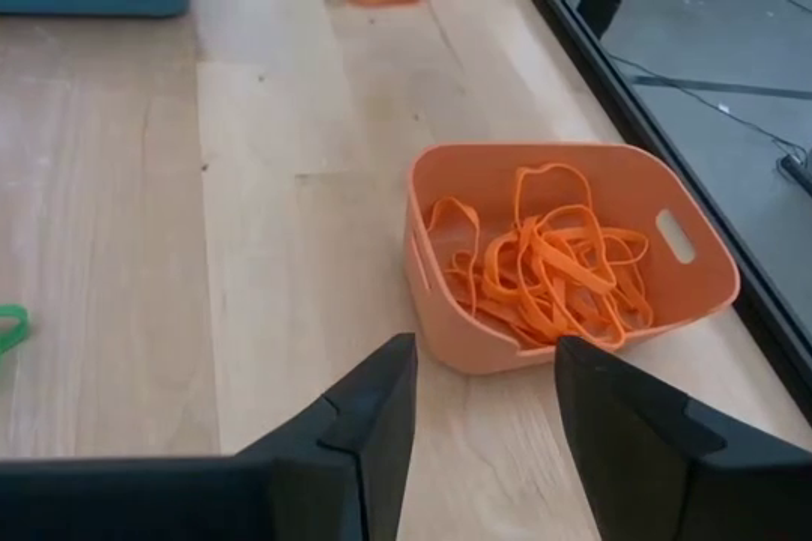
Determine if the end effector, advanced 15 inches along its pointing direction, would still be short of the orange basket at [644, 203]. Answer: no
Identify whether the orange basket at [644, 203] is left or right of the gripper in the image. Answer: right
